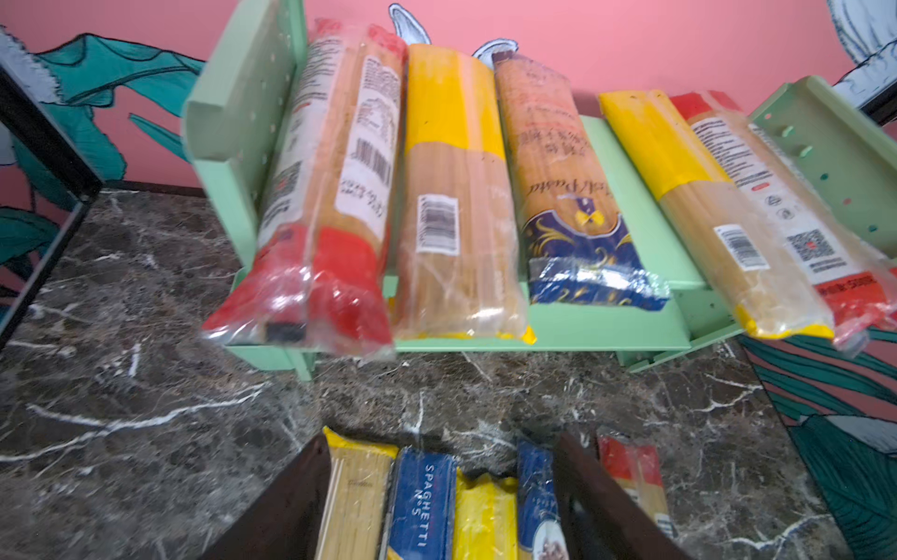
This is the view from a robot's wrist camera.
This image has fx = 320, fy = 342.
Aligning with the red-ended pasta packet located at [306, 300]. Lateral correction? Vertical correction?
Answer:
57 mm left, 15 mm up.
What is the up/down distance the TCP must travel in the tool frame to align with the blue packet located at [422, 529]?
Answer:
292 mm down.
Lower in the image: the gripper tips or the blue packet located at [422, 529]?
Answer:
The blue packet located at [422, 529].
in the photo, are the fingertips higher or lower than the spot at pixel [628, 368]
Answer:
Lower.
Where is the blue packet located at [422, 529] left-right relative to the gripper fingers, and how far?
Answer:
16 mm left.
